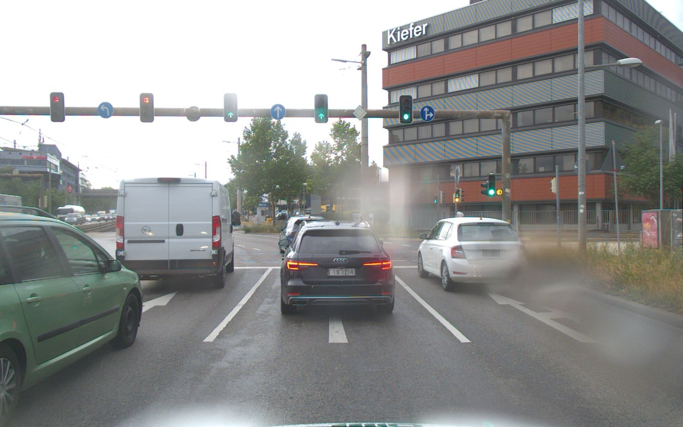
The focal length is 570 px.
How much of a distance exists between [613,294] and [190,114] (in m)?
16.5

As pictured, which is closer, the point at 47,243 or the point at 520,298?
the point at 47,243

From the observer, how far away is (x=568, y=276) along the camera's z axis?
41.9 ft

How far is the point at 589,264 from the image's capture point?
1265 centimetres

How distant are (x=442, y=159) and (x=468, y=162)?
2.63 meters

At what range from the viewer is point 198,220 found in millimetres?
11259

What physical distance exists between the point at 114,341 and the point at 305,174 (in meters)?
46.9

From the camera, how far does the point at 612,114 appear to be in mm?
55729

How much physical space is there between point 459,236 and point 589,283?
2810mm

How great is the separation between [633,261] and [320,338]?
7271 mm

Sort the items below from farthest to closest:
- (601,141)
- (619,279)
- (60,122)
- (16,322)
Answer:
(601,141) → (60,122) → (619,279) → (16,322)

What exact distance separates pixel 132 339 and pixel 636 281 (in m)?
8.49

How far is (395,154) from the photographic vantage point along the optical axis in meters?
60.4

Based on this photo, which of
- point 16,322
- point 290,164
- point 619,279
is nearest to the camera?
point 16,322

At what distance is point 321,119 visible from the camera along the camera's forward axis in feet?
71.9

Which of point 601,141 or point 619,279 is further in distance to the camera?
point 601,141

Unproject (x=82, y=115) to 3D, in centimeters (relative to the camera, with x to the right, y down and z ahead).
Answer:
(-989, -337, 2148)

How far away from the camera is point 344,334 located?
312 inches

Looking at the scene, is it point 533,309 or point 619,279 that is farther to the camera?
point 619,279

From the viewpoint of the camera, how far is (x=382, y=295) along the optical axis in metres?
8.08

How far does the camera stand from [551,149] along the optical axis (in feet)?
160

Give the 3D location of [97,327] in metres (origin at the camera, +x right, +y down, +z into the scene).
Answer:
(-2.46, 1.11, 5.66)

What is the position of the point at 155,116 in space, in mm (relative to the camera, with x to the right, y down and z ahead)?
(-7226, -3370, 21634)
